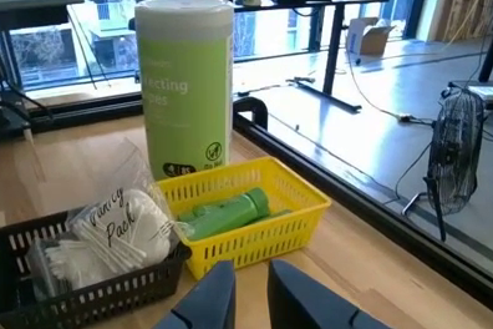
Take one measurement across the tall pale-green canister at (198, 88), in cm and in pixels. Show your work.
Real size: about 9.8 cm
Opposite edges: (142, 88), (230, 88)
Apparent size = 230 - 142 = 88 px
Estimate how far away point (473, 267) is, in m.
0.374
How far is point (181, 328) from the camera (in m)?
0.068
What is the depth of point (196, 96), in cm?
43.2
